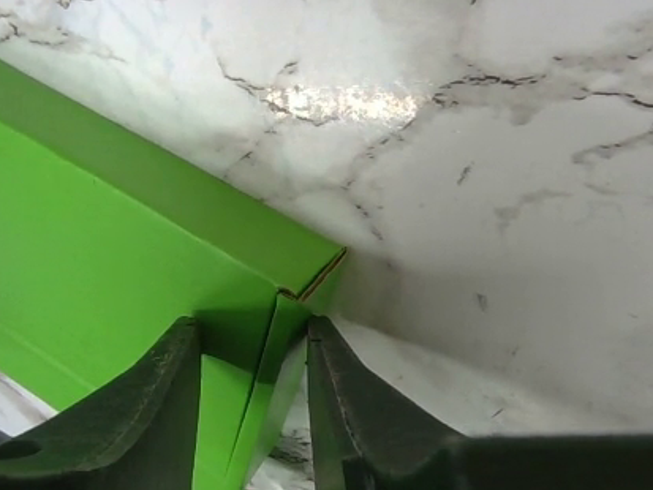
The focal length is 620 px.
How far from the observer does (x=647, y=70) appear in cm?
10.2

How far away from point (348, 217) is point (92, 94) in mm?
79

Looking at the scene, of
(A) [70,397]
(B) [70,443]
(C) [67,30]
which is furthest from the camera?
(A) [70,397]

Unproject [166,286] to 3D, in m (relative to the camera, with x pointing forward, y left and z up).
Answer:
(0.146, 0.038, -0.010)

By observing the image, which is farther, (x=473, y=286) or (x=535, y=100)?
(x=473, y=286)

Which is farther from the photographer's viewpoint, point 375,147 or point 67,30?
point 67,30

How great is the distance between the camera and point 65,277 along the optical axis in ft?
0.54

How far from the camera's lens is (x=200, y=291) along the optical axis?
0.464ft

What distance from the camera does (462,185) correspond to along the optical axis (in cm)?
12.6

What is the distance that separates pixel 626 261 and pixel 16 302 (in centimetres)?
16.5

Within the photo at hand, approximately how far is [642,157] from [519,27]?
0.03m

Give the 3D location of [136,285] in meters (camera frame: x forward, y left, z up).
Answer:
(0.152, 0.047, -0.010)

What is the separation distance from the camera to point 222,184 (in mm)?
154

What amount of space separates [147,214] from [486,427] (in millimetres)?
95

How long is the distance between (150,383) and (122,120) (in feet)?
0.29

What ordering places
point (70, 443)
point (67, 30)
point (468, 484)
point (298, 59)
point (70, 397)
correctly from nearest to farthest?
point (468, 484) → point (70, 443) → point (298, 59) → point (67, 30) → point (70, 397)

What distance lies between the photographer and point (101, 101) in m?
0.16

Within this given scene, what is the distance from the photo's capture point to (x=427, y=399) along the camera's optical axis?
0.516 ft

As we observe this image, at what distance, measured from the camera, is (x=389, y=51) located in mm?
119

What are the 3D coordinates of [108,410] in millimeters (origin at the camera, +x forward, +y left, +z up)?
(88, 32, -24)

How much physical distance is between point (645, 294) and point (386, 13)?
0.07 meters

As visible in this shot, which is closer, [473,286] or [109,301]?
[473,286]

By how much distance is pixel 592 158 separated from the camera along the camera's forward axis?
0.11 m
